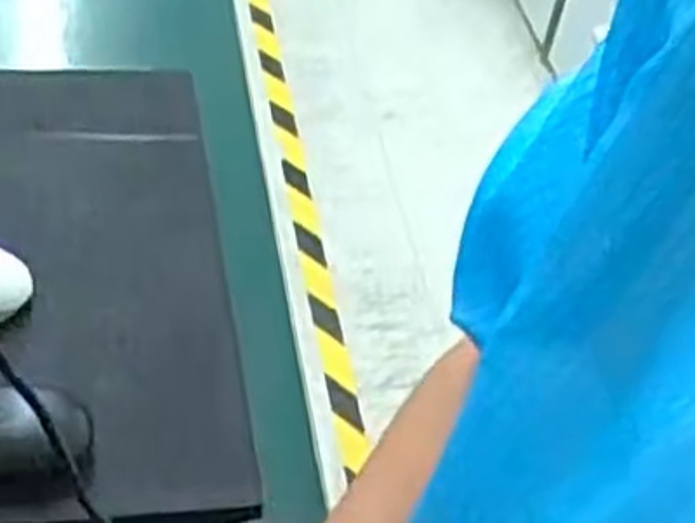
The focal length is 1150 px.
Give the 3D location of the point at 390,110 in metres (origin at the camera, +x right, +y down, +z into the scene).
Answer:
(0.073, -0.266, 2.032)

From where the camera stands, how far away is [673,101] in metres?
0.274

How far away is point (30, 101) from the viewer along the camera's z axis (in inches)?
33.93

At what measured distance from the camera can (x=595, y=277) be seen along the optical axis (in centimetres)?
30.8

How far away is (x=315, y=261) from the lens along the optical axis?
178.2cm

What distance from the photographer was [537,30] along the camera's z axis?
2.143m

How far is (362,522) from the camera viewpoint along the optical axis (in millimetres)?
399

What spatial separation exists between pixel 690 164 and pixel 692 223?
0.014 metres

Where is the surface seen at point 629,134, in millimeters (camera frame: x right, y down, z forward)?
(68, -31, 287)

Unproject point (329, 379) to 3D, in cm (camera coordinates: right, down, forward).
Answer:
(-2.8, 17.2, 168.2)

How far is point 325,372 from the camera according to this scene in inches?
65.63

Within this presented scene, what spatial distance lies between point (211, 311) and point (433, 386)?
0.389 metres

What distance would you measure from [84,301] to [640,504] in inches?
21.53

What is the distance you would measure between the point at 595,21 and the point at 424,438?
163.4 cm

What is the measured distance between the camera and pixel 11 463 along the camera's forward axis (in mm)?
637

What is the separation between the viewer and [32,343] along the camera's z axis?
0.718 metres
